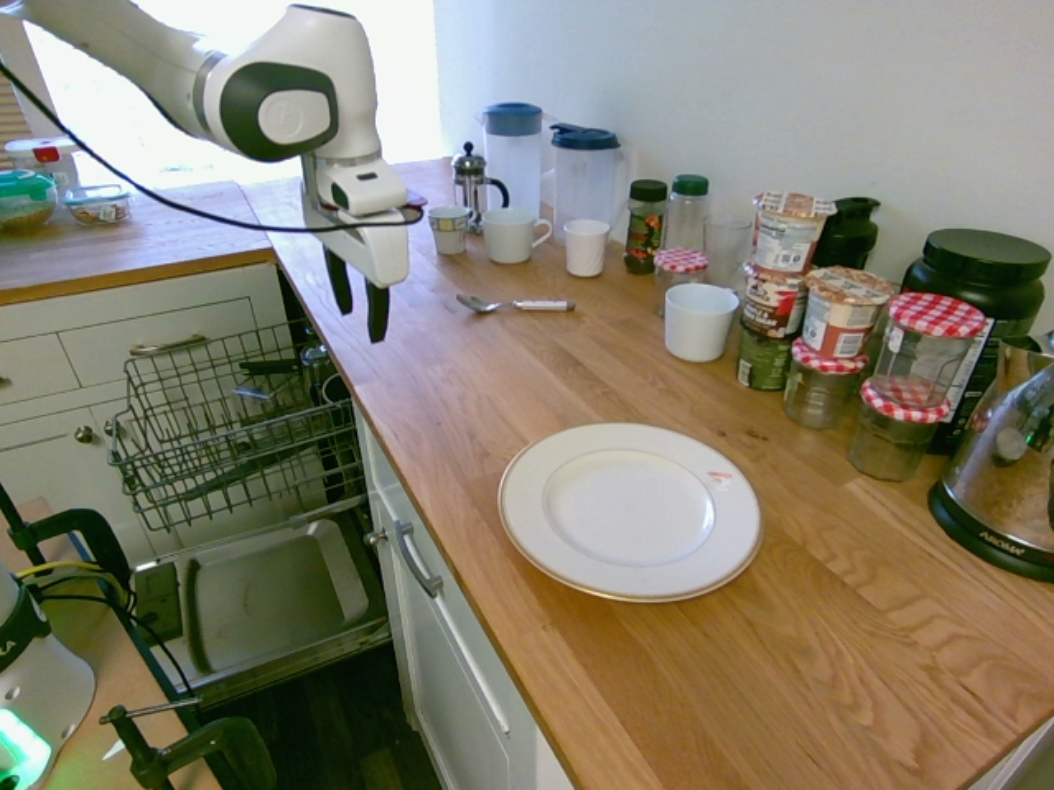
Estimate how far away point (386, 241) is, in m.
0.663
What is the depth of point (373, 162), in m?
0.671
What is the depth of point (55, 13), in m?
0.504
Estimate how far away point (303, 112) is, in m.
0.579
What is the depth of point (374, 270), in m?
0.673
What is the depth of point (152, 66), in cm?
58.8
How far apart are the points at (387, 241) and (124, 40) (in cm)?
27.8
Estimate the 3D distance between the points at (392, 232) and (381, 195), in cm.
3.9
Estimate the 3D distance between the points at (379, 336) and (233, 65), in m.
0.320
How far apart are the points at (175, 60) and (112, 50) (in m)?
0.051
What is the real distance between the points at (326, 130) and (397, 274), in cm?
15.4
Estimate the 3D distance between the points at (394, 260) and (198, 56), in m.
0.248
